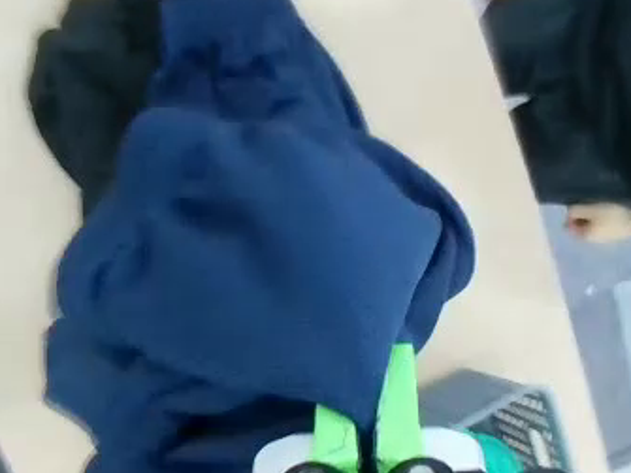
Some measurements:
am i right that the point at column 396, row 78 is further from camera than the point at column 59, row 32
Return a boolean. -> true
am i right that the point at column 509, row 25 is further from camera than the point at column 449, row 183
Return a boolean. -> true
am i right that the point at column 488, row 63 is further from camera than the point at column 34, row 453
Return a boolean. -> true
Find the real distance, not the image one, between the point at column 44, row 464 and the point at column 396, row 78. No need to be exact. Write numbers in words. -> fifty centimetres
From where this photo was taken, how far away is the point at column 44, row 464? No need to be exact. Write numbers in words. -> fifty-eight centimetres
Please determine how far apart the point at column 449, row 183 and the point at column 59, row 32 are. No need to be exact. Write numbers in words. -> forty centimetres
